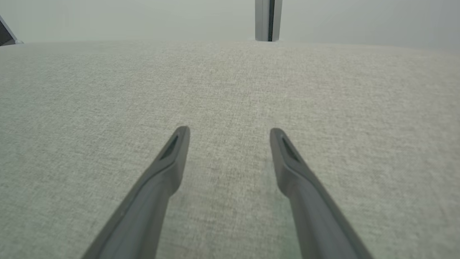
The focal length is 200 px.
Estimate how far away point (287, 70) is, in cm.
19.5
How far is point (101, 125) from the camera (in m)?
0.151
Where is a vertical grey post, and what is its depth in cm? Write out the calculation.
Pixel: (271, 7)
Endpoints: (255, 7), (281, 7)
Size in the image = 281 − 255 = 26 px
Real size ≈ 6.3 cm
Distance from the camera = focal length × real size / size in the image = 200 × 6.3 / 26 = 48.5 cm
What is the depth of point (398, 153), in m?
0.115
